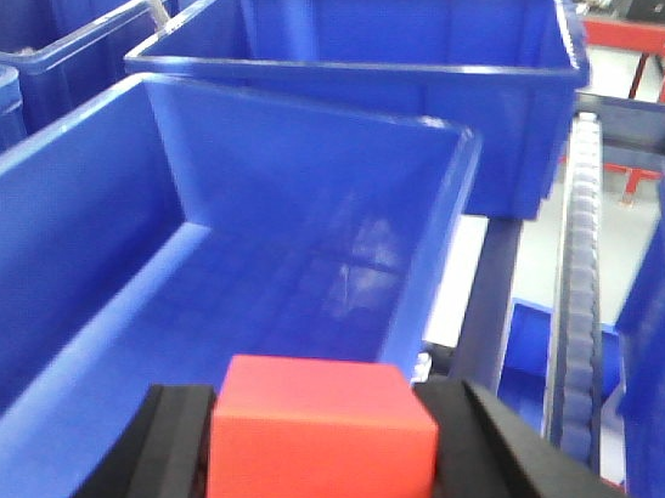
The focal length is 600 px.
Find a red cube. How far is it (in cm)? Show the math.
Location: (321, 468)
Endpoints: (209, 463), (434, 463)
Size in pixels = 434 − 209 = 225 px
True size ≈ 3.4 cm
Depth = focal length × true size ÷ size in pixels = 600 × 3.4 ÷ 225 = 9.1 cm
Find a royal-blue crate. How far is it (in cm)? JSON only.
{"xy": [68, 354], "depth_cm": 54.5}
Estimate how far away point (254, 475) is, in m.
0.091
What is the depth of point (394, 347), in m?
0.332
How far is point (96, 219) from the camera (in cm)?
58.3
